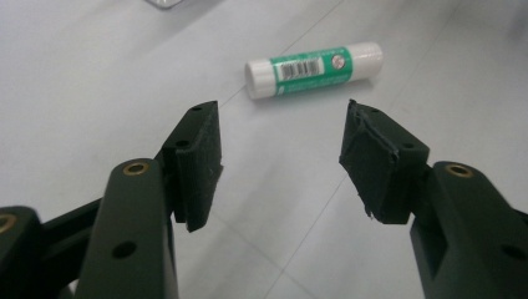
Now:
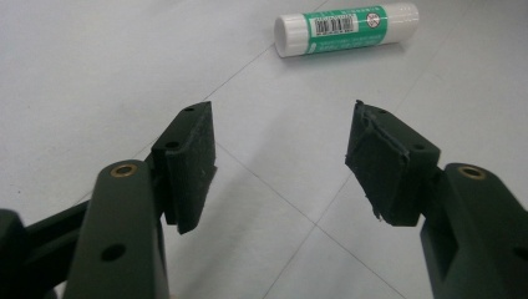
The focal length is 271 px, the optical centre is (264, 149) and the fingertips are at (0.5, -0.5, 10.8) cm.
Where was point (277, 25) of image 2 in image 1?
[246, 70]
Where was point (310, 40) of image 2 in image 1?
[278, 84]
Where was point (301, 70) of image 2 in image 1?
[273, 111]
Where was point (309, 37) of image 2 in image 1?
[276, 81]
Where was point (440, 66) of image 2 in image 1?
[408, 100]
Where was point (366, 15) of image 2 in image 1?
[331, 57]
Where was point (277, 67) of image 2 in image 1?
[248, 109]
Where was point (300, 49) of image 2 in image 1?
[269, 92]
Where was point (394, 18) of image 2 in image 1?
[359, 57]
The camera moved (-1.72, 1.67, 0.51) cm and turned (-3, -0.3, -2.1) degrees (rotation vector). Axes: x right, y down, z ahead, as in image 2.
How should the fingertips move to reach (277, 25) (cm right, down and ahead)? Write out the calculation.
Match in image 1: (246, 70)
Lens distortion: small
Without the rotation = (246, 70) rotated by (3, 0.3, 2.1) degrees = (250, 54)
Disparity in y = 54 - 25 = 29 px
Pixels from centre = 54 - 149 = -95 px
Depth = (focal length * move down - pixels from centre * move ahead) / disparity = (271 * 1.67 - (-95) * 0.51) / 29 = (452.57 - (-48.45)) / 29 = 501.02 / 29 = 17.3 cm
Right of the camera = (x - centre x) * depth / focal length = (277 - 264) * 17.3 / 271 = 0.8 cm
Down from the camera = (y - centre y) * depth / focal length = (25 - 149) * 17.3 / 271 = -7.9 cm
From the fingertips = (right, down, depth) - fingertips = (0.8, -7.9, 17.3) - (0.5, -0.5, 10.8) = (0.3, -7.4, 6.5) cm
Is that point where the fingertips would close? no
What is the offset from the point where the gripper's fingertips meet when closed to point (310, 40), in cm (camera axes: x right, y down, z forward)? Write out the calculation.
Match in image 1: (278, 84)
Lens distortion: small
Without the rotation = (278, 84) rotated by (3, 0.3, 2.1) degrees = (282, 69)
Disparity in y = 69 - 40 = 29 px
Pixels from centre = 69 - 149 = -80 px
Depth = (focal length * move down - pixels from centre * move ahead) / disparity = (271 * 1.67 - (-80) * 0.51) / 29 = (452.57 - (-40.8)) / 29 = 493.37 / 29 = 17.0 cm
Right of the camera = (x - centre x) * depth / focal length = (310 - 264) * 17.0 / 271 = 2.9 cm
Down from the camera = (y - centre y) * depth / focal length = (40 - 149) * 17.0 / 271 = -6.8 cm
From the fingertips = (right, down, depth) - fingertips = (2.9, -6.8, 17.0) - (0.5, -0.5, 10.8) = (2.4, -6.3, 6.2) cm
Is that point where the fingertips would close? no
